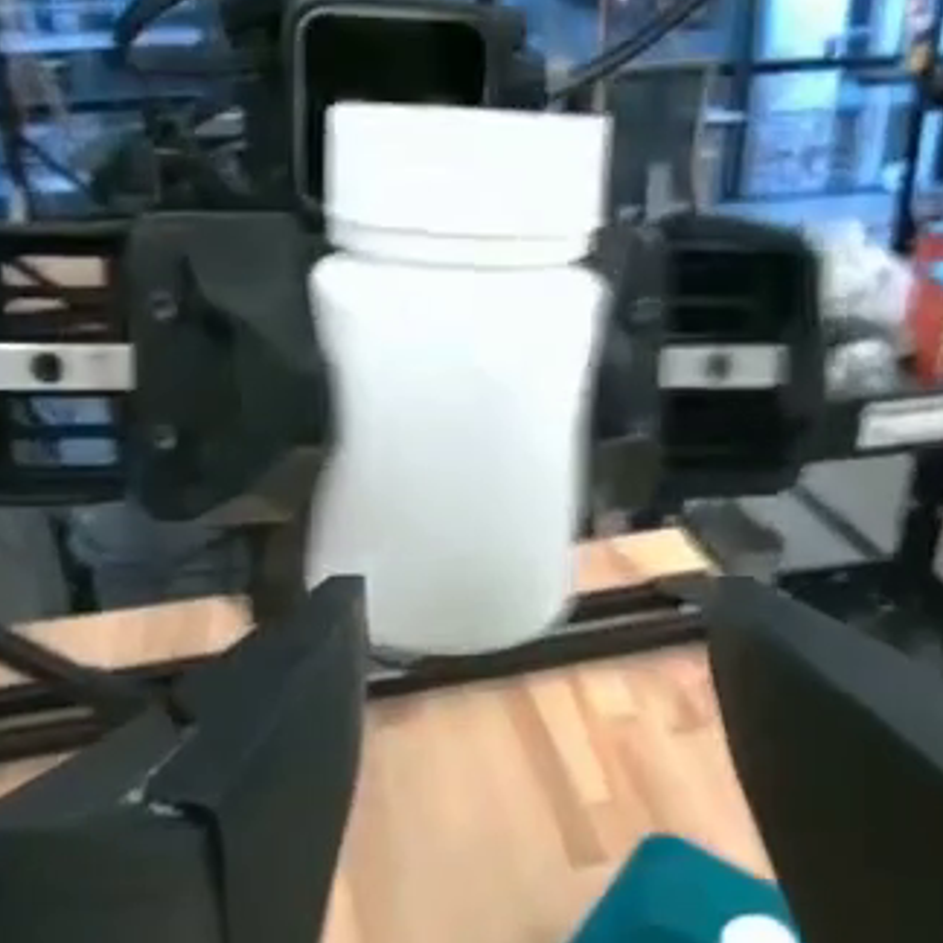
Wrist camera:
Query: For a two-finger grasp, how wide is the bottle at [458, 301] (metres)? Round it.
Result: 0.03
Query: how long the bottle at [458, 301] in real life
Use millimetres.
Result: 69
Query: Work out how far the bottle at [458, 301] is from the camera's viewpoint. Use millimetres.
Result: 111
